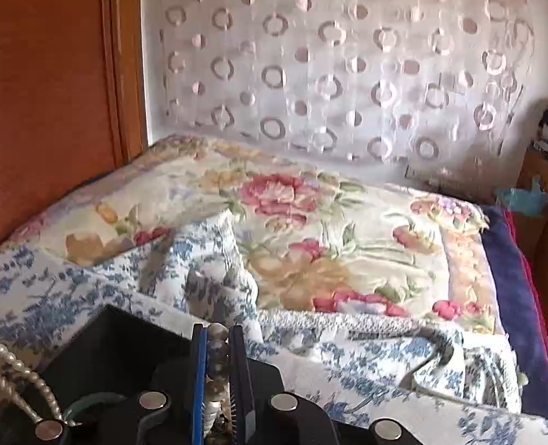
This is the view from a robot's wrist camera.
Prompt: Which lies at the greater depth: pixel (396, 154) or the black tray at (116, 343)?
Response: pixel (396, 154)

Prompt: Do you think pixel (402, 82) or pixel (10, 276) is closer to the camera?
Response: pixel (10, 276)

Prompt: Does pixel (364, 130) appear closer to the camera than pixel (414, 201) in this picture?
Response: no

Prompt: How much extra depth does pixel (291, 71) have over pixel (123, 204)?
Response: 3.0 feet

